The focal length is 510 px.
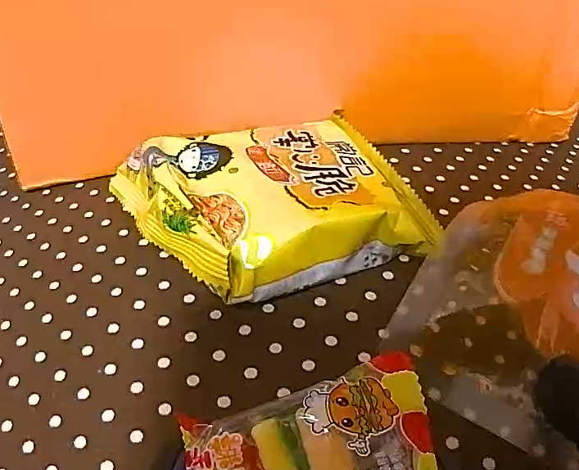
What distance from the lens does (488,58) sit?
0.233 metres

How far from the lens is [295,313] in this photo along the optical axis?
0.159 m

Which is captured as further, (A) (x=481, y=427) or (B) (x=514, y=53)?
(B) (x=514, y=53)

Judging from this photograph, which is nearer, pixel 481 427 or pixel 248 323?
pixel 481 427

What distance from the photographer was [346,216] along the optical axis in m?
0.166

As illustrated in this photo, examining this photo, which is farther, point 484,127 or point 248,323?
point 484,127

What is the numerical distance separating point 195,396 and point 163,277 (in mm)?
50

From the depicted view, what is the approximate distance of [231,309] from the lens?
0.525 ft

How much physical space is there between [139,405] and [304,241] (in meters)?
0.072

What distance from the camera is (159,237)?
18.1 centimetres

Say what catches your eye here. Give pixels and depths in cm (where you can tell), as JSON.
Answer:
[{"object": "orange box", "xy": [287, 22], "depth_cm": 20.8}, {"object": "yellow noodle packet", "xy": [278, 202]}]

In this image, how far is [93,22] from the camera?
0.617 ft

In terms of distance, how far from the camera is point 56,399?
133mm

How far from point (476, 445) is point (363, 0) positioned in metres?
0.184

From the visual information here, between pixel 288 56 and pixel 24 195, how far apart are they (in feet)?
0.448

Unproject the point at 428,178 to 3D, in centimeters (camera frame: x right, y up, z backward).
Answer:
(6.2, 2.6, -22.0)

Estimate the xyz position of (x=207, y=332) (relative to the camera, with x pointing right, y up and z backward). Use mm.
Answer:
(-26, -30, -153)

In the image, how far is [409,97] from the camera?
0.240 meters
